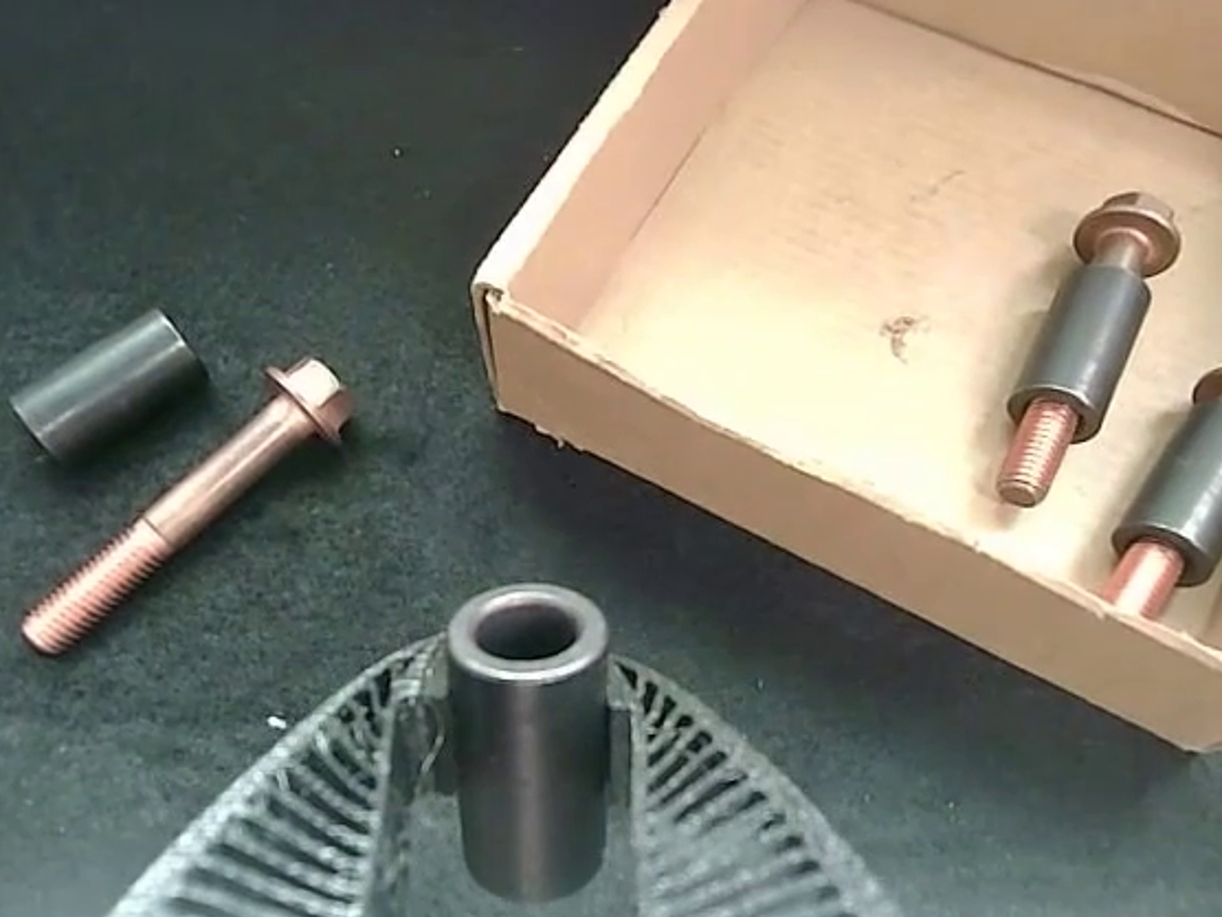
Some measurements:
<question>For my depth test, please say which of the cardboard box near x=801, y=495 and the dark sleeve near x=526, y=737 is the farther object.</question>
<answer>The cardboard box, it's more distant.</answer>
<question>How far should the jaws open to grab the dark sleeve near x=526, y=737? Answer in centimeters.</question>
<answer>I'd put it at 1.9 centimeters.</answer>
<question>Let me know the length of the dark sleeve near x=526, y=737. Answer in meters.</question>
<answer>I'd guess 0.040 meters.</answer>
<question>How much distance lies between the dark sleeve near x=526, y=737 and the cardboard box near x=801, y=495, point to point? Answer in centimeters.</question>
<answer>About 7.9 centimeters.</answer>
